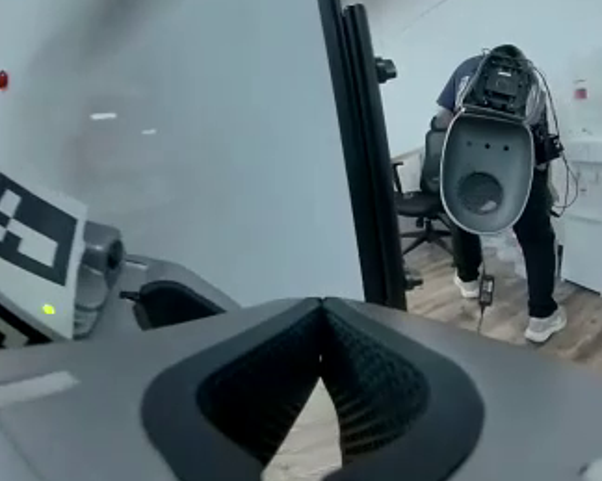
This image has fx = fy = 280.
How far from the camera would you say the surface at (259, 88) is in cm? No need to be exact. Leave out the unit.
25
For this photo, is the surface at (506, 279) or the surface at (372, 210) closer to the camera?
surface at (372, 210)
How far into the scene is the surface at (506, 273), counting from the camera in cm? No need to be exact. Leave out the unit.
187
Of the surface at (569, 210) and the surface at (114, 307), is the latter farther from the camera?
no
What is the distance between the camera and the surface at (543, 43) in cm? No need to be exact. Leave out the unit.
114
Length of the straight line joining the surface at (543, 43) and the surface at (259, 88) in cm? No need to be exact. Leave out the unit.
213
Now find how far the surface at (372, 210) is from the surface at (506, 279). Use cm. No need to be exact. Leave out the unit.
213
